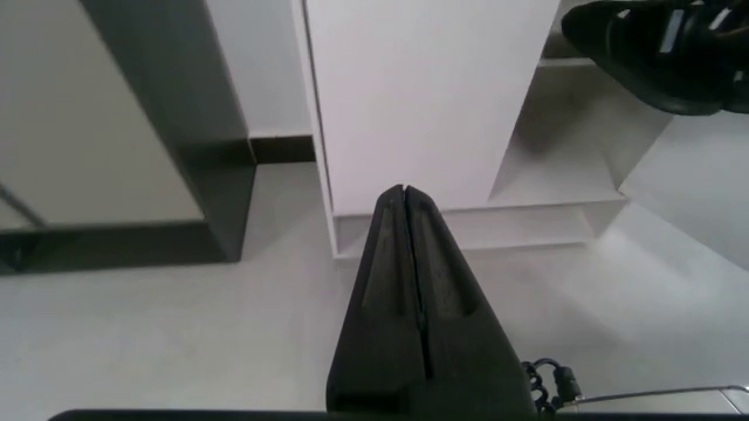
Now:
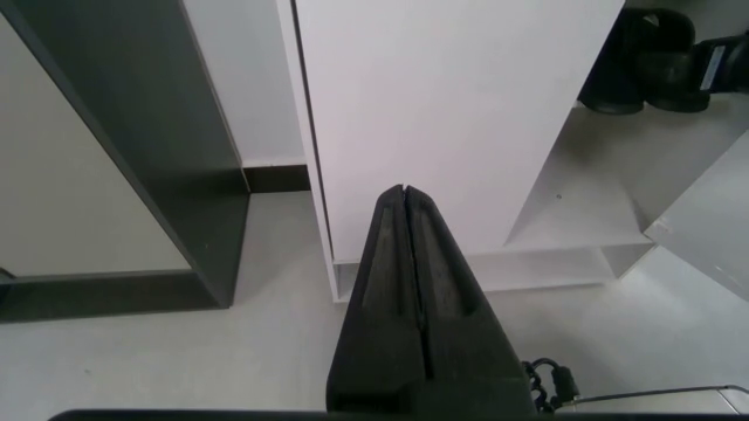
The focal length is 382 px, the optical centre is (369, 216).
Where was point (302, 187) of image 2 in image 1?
[306, 158]
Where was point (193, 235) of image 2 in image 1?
[207, 189]
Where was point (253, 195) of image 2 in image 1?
[259, 166]
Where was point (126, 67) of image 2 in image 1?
[153, 28]
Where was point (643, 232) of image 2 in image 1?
[617, 189]
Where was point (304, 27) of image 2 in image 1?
out of view
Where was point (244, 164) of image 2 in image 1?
[250, 134]
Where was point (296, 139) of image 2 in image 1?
[299, 111]
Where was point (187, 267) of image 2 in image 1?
[201, 218]
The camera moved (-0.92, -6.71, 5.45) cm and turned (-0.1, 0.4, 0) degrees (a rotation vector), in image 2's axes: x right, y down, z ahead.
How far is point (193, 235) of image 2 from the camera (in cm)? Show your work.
In image 1: (207, 189)
Lens distortion: small
Without the rotation = (207, 189) rotated by (0.1, -0.4, 0) degrees = (204, 188)
Disparity in y = 188 - 235 = -47 px
Pixels from centre = 188 - 216 = -28 px
Depth = (focal length × move down - pixels from centre × move ahead) / disparity = (382 × (-6.71) - (-28) × 5.45) / (-47) = (-2563.22 - (-152.6)) / (-47) = -2410.62 / (-47) = 51.3 cm
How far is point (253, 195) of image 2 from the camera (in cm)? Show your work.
In image 1: (259, 166)
Lens distortion: small
Without the rotation = (259, 166) rotated by (0.1, -0.4, 0) degrees = (256, 165)
Disparity in y = 165 - 195 = -30 px
Pixels from centre = 165 - 216 = -51 px
Depth = (focal length × move down - pixels from centre × move ahead) / disparity = (382 × (-6.71) - (-51) × 5.45) / (-30) = (-2563.22 - (-277.95)) / (-30) = -2285.27 / (-30) = 76.2 cm
